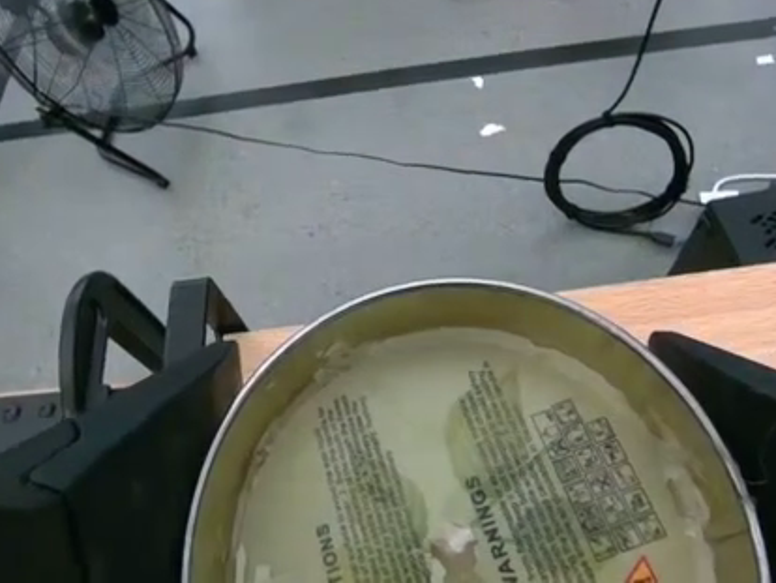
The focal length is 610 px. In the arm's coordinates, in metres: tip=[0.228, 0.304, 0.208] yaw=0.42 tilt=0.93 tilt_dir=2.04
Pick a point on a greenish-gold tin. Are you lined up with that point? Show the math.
Greenish-gold tin: pixel (463, 443)
Where the gripper would land if it went straight down: (439, 357)
Offset right in the picture ≈ 0.004 m
Offset up in the picture ≈ -0.016 m
Picture right, in the arm's axes = (cos(yaw), sin(yaw)) = (cos(0.42), sin(0.42)) = (0.913, 0.408)
Picture up, in the arm's axes = (-sin(yaw), cos(yaw)) = (-0.408, 0.913)
Move = offset right × picture right + offset up × picture up = 0.004 × (0.913, 0.408) + (-0.016) × (-0.408, 0.913) = (0.010, -0.013) m
Goal = tip + move = (0.228, 0.304) + (0.010, -0.013) = (0.238, 0.291) m
Length of the move = √(0.010² + (-0.013)²) = 0.016 m
Lined up (within 0.02 m)? 0.016 < 0.02, so yes
